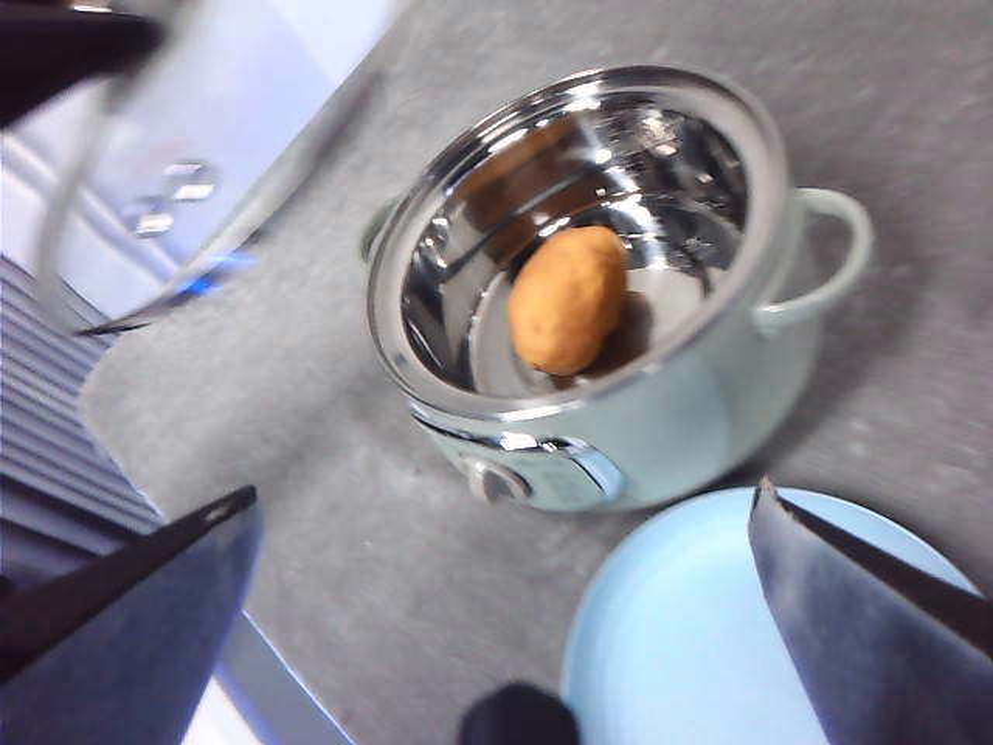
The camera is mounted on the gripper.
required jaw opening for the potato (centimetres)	6.7
